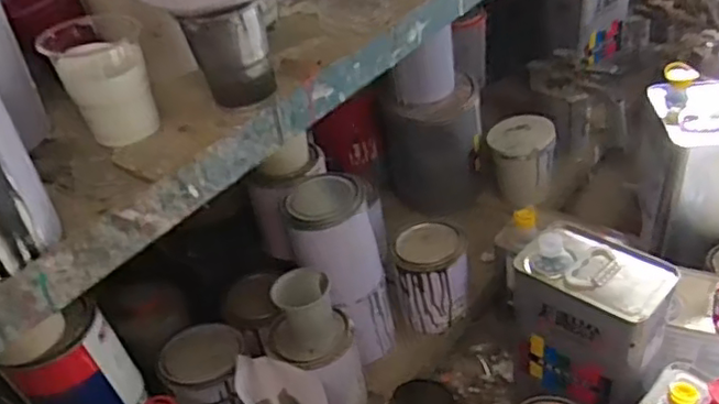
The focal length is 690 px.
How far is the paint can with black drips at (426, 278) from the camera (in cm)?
97.6
